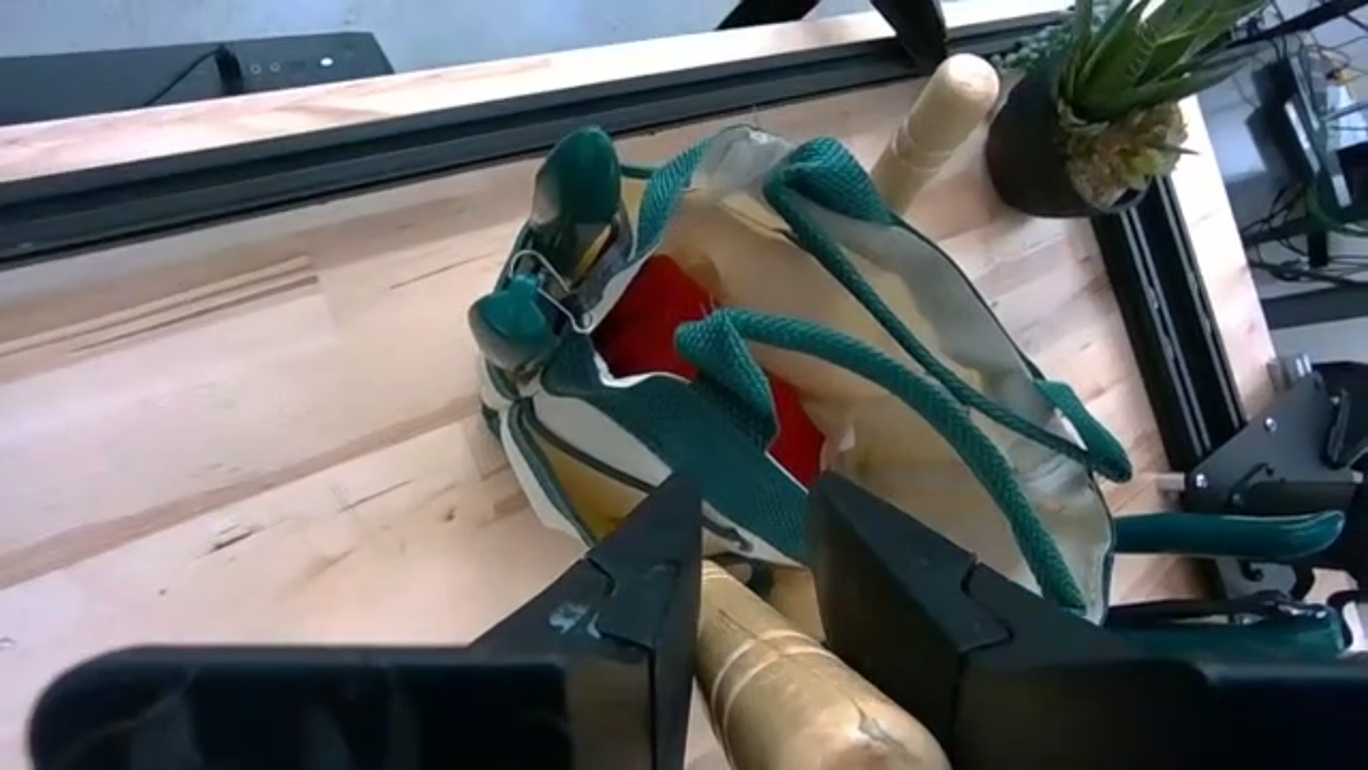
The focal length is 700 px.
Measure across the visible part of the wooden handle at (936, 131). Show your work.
Real size ≈ 1.7 cm
Edge pixels: (911, 108), (955, 149)
Size in the image = √((955 − 911)² + (149 − 108)²) = 60 px
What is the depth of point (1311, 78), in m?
2.577
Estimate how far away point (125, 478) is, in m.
0.227
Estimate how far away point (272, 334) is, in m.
0.250
